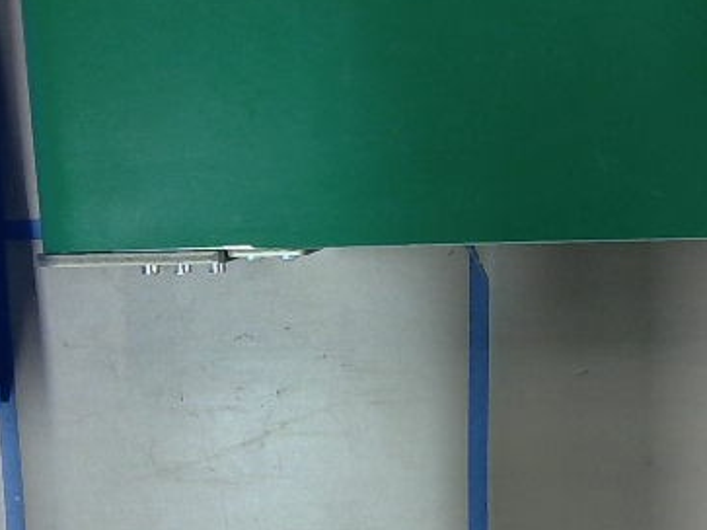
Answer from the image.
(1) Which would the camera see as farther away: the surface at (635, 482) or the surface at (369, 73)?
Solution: the surface at (635, 482)
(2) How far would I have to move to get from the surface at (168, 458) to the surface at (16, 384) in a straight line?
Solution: ~0.084m
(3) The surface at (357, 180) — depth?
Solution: ~0.379m
